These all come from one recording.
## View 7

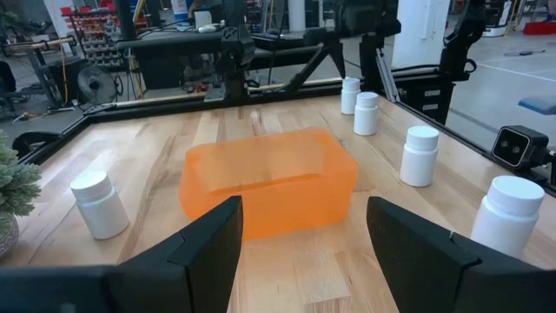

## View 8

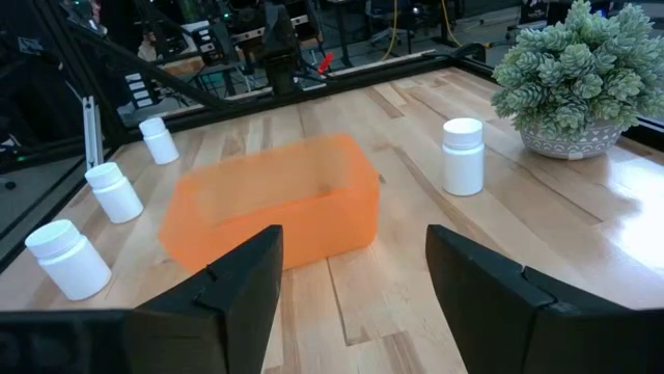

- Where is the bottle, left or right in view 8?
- left
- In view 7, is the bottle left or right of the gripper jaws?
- right
